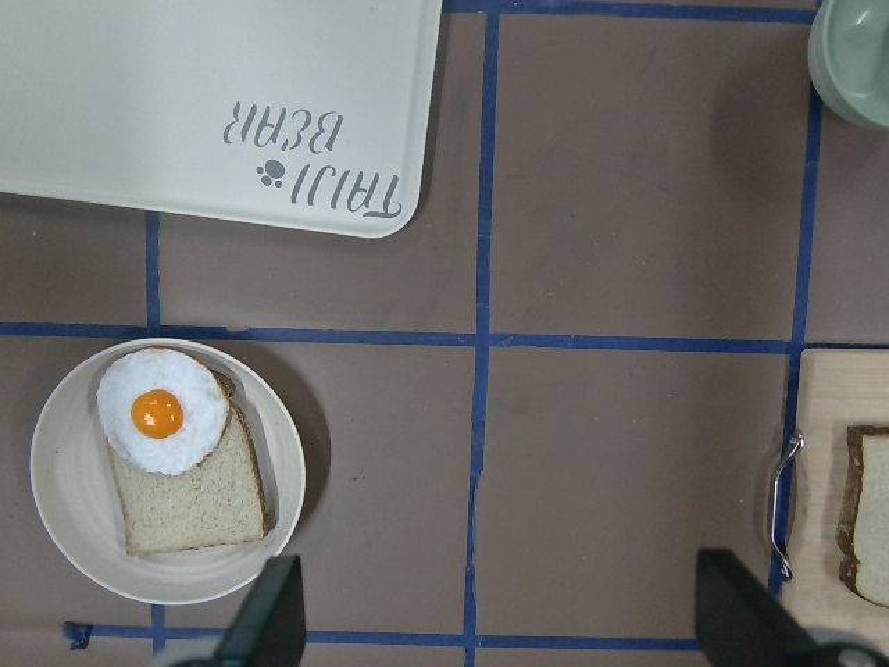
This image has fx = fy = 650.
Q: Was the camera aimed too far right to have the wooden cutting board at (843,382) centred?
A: no
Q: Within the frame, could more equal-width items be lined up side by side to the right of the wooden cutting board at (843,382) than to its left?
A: no
